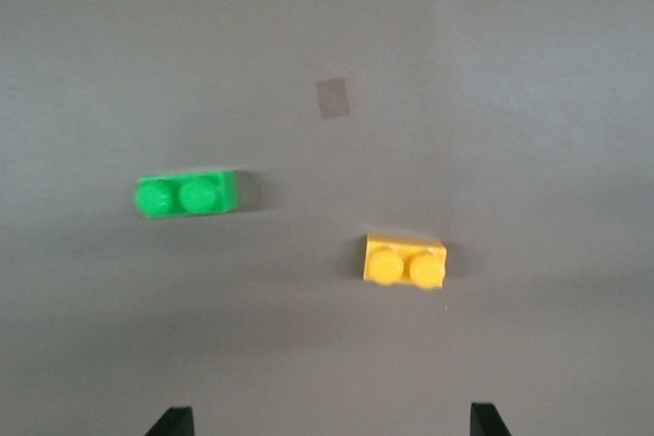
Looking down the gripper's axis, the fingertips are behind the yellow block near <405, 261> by 20.3 centimeters.
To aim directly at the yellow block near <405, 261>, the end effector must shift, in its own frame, up.
